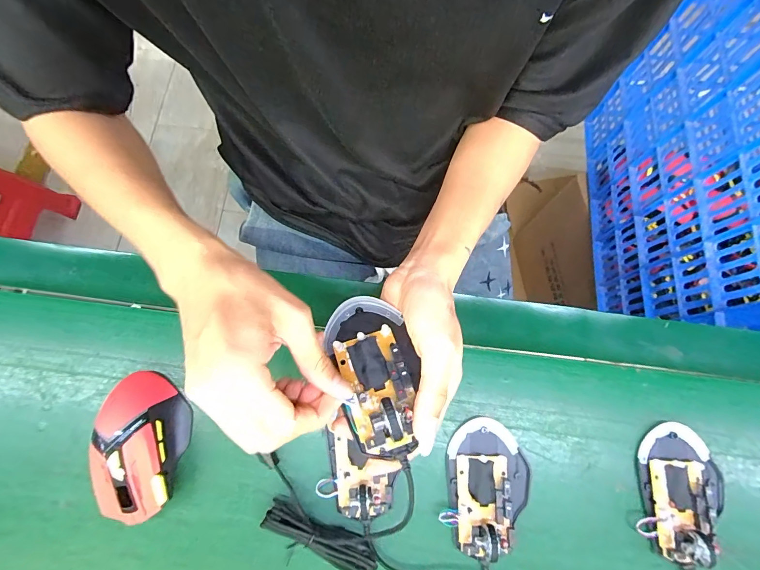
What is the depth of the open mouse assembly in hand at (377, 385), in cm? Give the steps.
Edges: (353, 297), (402, 457)
Actual size: about 11.6 cm
Apparent size = sqrt((402 - 353)^2 + (457 - 297)^2) = 167 px
Focal length: about 370 px
Distance = focal length * actual size / apparent size = 370 * 11.6 / 167 = 25.7 cm
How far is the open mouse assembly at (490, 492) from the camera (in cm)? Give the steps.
Edges: (497, 420), (482, 568)
Actual size: about 12.9 cm
Apparent size = sqrt((497 - 482)^2 + (568 - 420)^2) = 149 px
Distance = focal length * actual size / apparent size = 370 * 12.9 / 149 = 32.0 cm
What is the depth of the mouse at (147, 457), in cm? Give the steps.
Edges: (162, 373), (111, 519)
Actual size: about 13.3 cm
Apparent size = sqrt((162 - 111)^2 + (519 - 373)^2) = 155 px
Distance = focal length * actual size / apparent size = 370 * 13.3 / 155 = 31.7 cm
